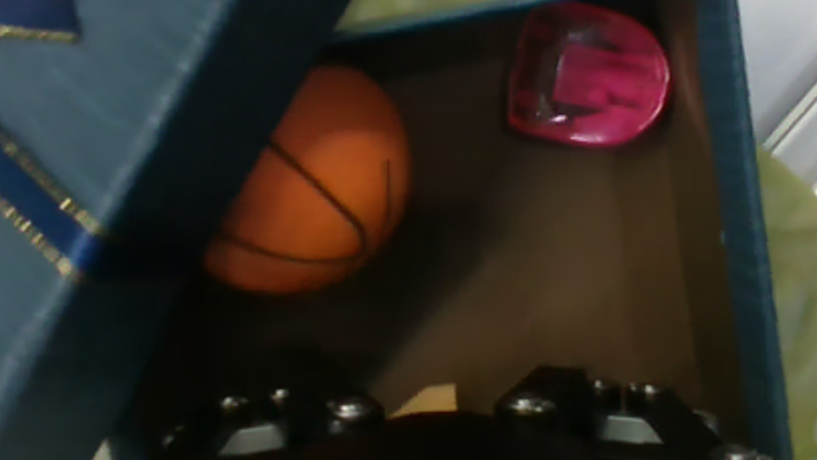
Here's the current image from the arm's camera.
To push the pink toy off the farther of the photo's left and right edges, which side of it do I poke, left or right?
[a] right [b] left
[a]
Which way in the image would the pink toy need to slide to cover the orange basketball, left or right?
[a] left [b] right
[a]
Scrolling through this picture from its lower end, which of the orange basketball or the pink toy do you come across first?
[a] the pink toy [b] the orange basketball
[b]
